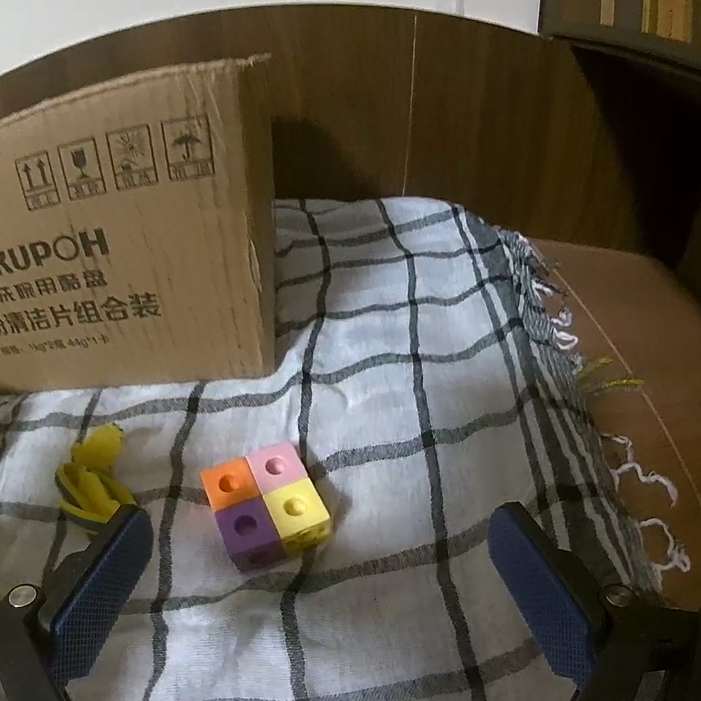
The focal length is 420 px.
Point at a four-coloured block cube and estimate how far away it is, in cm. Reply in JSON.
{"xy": [266, 505], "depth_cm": 14.9}
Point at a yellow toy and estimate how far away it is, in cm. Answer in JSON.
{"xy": [86, 484], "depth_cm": 16.0}
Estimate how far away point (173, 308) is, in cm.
17.3
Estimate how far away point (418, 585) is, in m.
0.140
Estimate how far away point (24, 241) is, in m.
0.138
